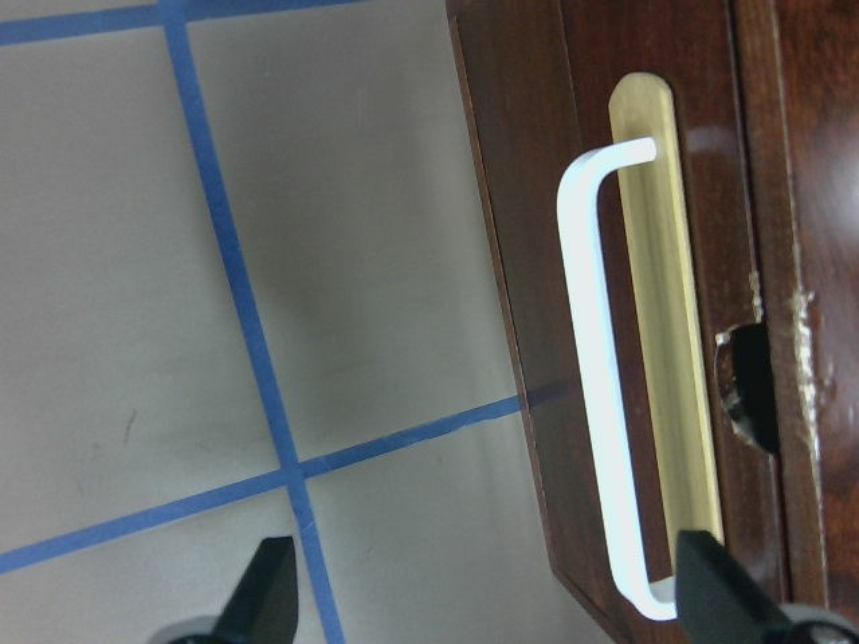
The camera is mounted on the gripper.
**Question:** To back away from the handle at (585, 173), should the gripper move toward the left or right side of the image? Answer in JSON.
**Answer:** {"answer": "left"}

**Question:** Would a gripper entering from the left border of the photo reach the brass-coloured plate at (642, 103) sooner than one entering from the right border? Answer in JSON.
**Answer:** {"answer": "no"}

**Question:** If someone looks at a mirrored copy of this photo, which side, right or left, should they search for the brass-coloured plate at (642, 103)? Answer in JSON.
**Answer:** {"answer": "left"}

